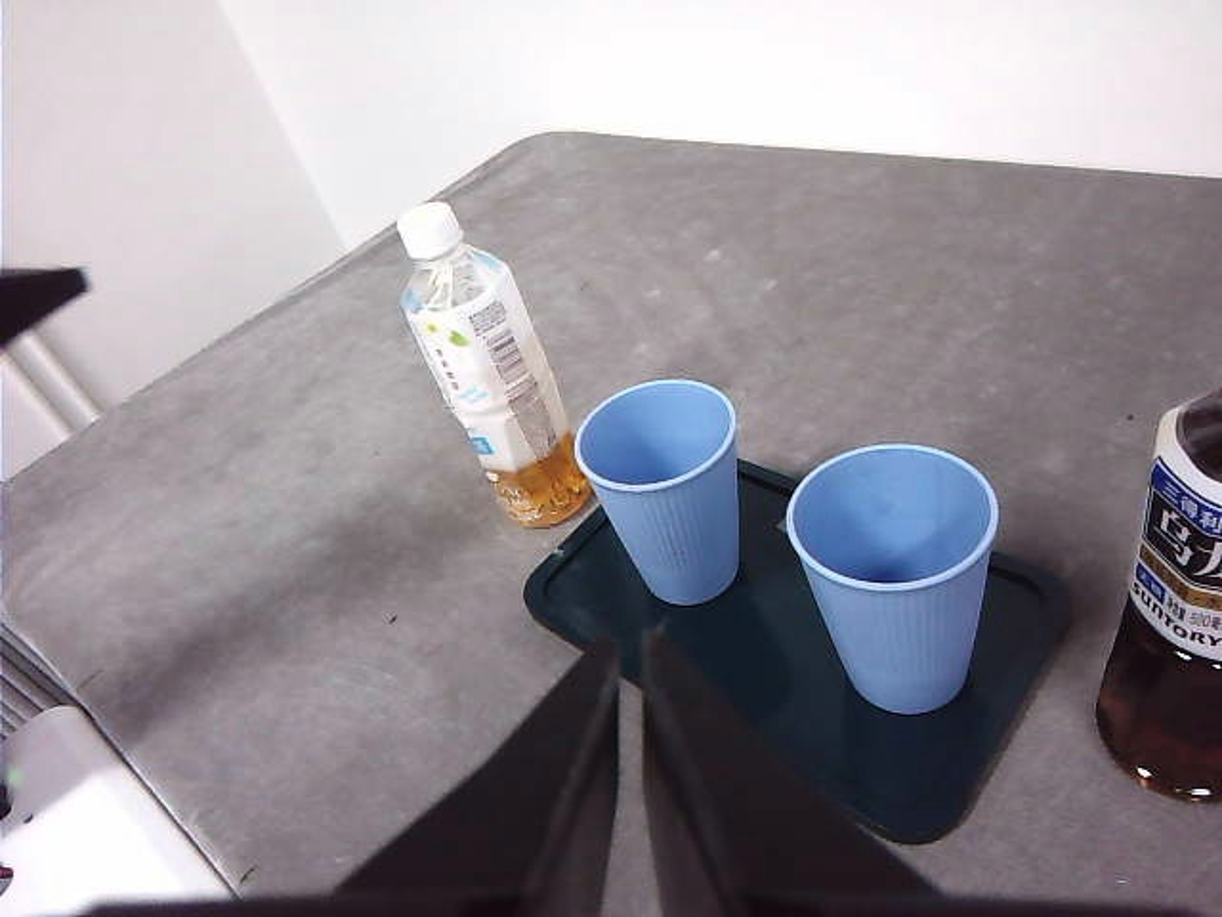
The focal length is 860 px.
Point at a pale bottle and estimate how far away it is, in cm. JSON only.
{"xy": [491, 373], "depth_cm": 46.8}
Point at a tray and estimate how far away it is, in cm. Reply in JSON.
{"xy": [974, 763], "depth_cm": 37.8}
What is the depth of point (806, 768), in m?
0.395
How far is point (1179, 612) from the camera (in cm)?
28.5
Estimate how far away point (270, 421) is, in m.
0.743
